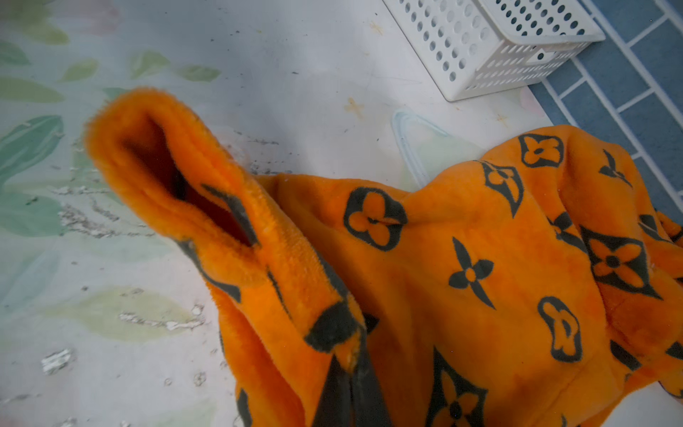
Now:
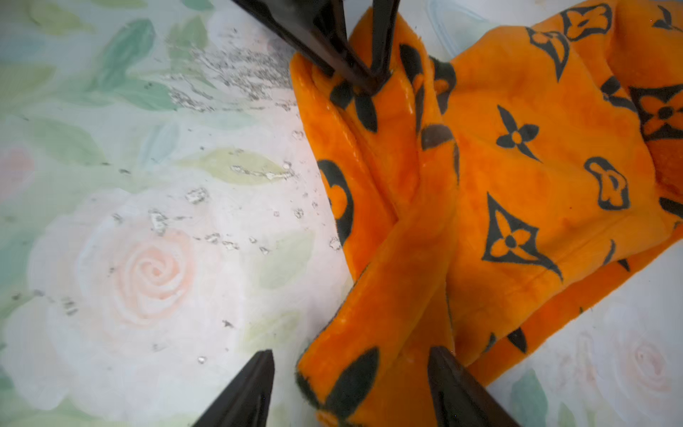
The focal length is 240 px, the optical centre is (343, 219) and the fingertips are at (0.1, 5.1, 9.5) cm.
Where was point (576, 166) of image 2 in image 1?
[529, 309]
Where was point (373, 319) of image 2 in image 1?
out of view
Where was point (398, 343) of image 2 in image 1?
out of view
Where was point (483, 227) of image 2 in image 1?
[426, 394]
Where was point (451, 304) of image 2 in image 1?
out of view
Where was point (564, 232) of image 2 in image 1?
[514, 392]
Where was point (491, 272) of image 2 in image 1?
out of view
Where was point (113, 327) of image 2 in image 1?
out of view
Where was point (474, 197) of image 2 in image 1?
[419, 354]
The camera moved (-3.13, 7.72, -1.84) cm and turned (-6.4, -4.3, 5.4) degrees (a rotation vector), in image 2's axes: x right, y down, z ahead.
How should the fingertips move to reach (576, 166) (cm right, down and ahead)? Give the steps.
Same point in image 1: (529, 309)
Lens distortion: small, but non-square pixels can throw off triangulation
Depth ≈ 21.4 cm
Right of the camera ≈ 20.8 cm
Down from the camera ≈ -4.5 cm
From the fingertips = (right, down, depth) - fingertips = (20.8, -4.5, 21.4) - (0.1, 5.1, 9.5) = (20.7, -9.6, 11.9) cm
Between the fingers? no
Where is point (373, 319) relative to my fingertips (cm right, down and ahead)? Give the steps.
Same point in image 1: out of view, so can't triangulate
Depth ≈ 10.4 cm
Right of the camera ≈ 1.3 cm
Down from the camera ≈ 4.0 cm
From the fingertips = (right, down, depth) - fingertips = (1.3, 4.0, 10.4) - (0.1, 5.1, 9.5) = (1.2, -1.1, 0.9) cm
Between the fingers? maybe
